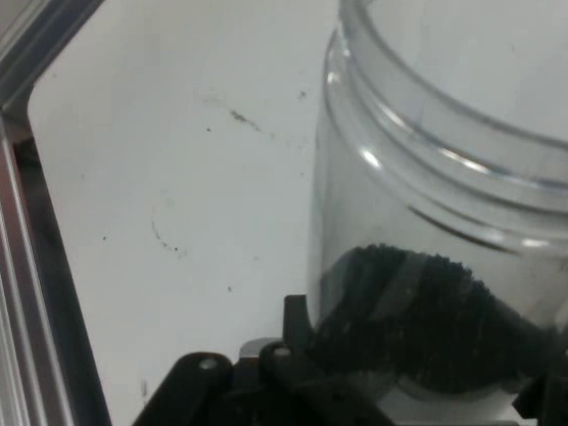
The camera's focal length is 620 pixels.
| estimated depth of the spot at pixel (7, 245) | 77.1 cm. |
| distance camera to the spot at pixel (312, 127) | 44.1 cm. |
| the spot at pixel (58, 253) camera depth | 85.9 cm. |
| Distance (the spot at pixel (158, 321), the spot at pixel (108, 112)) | 23.5 cm. |
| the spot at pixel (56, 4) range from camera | 87.0 cm. |
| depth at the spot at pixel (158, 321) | 48.0 cm. |
